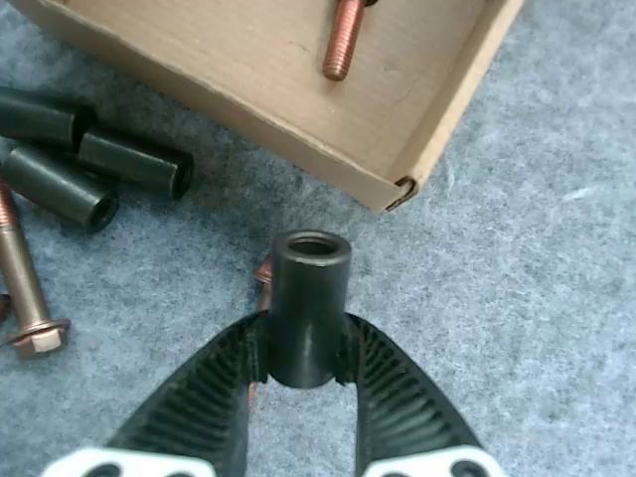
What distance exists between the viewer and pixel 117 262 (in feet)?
0.55

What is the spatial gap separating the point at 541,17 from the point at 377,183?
0.11 m

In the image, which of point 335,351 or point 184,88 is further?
point 184,88

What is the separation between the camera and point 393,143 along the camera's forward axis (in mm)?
174

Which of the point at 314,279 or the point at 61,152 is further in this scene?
the point at 61,152

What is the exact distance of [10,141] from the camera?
0.17 m

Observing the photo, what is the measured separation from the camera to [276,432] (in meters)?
0.17

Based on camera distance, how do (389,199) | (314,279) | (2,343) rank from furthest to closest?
1. (2,343)
2. (389,199)
3. (314,279)

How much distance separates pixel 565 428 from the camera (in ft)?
0.56

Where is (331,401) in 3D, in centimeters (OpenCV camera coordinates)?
(0.1, 6.1, 16.9)

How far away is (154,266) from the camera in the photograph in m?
0.17

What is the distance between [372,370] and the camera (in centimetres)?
10.2

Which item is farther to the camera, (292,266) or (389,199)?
(389,199)

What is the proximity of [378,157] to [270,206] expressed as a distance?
0.04 metres

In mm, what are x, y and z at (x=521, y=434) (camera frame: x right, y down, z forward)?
(73, 75, 171)

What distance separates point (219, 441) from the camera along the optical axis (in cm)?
8.1

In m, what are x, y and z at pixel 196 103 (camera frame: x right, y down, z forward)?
(-0.047, -0.048, 0.158)

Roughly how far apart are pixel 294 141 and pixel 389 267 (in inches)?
2.56

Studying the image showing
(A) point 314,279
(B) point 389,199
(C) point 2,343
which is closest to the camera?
(A) point 314,279

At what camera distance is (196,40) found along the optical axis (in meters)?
0.17

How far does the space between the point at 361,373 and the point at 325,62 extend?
11.7 centimetres

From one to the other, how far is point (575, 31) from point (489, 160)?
6.4 cm

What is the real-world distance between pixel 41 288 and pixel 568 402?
20.1cm
